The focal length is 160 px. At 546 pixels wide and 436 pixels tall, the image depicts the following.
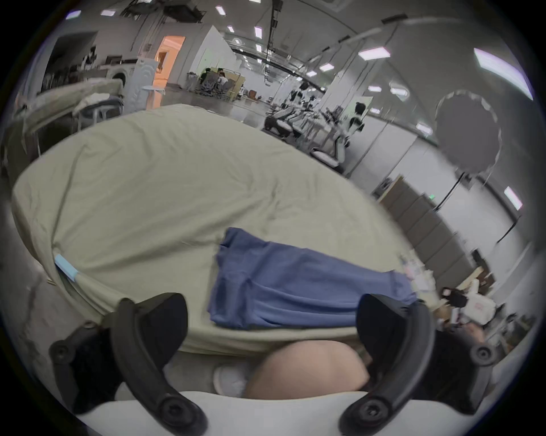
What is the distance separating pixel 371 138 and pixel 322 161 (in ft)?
6.011

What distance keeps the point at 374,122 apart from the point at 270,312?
15.449 feet

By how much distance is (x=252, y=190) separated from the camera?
1.277 ft

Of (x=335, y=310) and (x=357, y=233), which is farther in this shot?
(x=357, y=233)

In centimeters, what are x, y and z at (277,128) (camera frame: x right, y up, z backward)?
(11.0, 223.1, -356.9)

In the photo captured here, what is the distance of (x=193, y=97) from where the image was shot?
12.976ft

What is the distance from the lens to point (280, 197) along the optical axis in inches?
16.83

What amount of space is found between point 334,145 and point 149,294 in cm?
327.7

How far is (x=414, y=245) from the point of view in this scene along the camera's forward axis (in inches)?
37.85

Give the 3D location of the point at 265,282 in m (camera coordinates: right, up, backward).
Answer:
(-0.011, -0.091, -0.220)

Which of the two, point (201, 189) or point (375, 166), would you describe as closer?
point (201, 189)

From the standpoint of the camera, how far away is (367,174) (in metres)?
3.092

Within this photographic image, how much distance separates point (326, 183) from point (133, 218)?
79.2cm

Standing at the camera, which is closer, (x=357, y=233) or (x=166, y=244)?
(x=166, y=244)

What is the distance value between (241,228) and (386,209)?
5.242ft

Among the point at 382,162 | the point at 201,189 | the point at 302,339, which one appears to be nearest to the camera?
the point at 302,339

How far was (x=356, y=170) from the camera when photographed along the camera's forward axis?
347.0 centimetres

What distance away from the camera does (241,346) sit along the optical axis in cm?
15.4

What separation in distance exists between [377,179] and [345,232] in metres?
3.101

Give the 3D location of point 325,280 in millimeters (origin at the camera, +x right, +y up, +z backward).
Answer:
(95, -113, -273)

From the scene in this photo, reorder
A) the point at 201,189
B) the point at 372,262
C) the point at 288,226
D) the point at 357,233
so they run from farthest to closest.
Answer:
the point at 357,233 → the point at 372,262 → the point at 288,226 → the point at 201,189

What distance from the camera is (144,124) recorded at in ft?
1.306

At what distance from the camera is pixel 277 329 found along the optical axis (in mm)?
182
